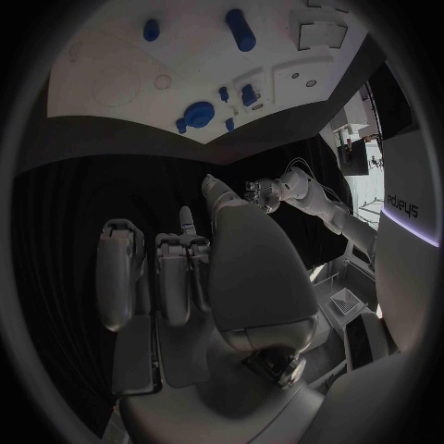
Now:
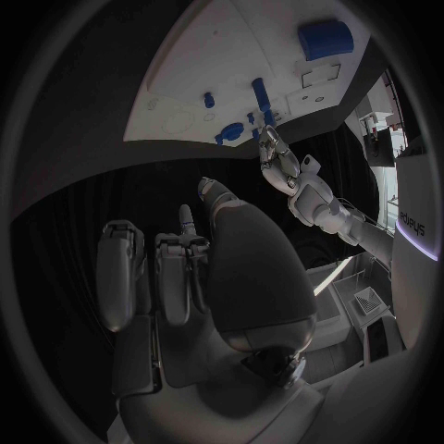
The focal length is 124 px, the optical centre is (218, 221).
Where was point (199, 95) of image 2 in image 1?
[139, 25]
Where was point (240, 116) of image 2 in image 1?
[209, 89]
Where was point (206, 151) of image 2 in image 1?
[168, 145]
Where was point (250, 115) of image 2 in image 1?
[223, 90]
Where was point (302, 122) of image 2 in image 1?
[285, 119]
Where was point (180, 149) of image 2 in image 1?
[131, 137]
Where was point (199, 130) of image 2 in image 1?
[151, 106]
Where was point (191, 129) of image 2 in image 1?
[138, 101]
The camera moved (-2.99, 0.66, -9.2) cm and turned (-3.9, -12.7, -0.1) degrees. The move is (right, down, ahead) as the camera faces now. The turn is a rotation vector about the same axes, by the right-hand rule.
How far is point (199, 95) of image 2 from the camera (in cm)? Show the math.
In image 1: (139, 25)
Lens distortion: too large to triangulate
Depth by eye ≈ 13.1 cm
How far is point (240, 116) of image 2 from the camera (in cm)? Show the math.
In image 1: (209, 89)
Lens distortion: too large to triangulate
Depth by eye ≈ 23.9 cm
